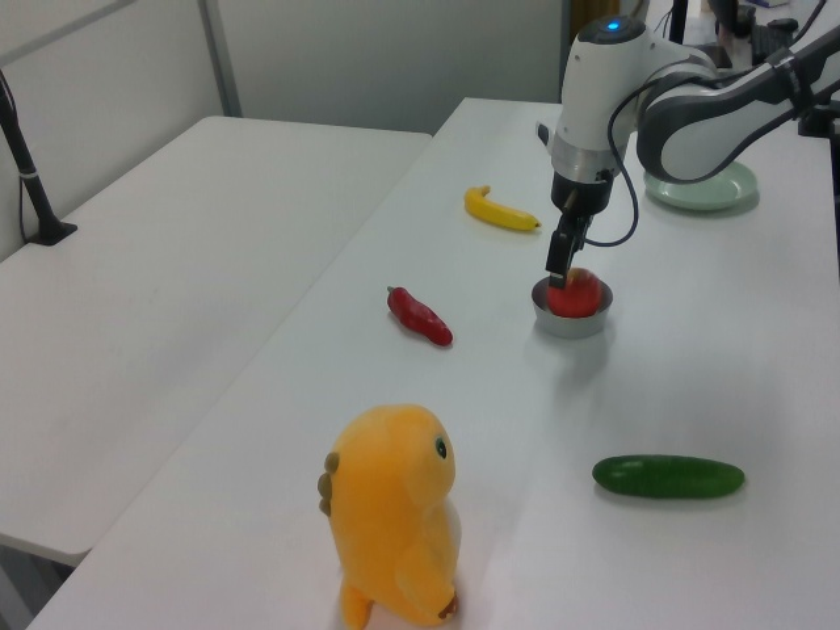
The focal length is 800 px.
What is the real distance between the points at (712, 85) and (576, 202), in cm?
21.3
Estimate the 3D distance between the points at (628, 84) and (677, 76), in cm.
5.2
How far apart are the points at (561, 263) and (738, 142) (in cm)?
28.4
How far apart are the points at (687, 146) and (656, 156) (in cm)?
3.3
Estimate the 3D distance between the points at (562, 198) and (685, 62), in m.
0.22
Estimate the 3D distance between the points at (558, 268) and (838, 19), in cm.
41.4
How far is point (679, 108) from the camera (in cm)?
81.9
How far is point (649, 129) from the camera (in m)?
0.84
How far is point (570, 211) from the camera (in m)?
1.01
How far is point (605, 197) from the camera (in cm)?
100.4
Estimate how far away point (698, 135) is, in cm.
81.6
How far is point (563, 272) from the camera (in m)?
1.03
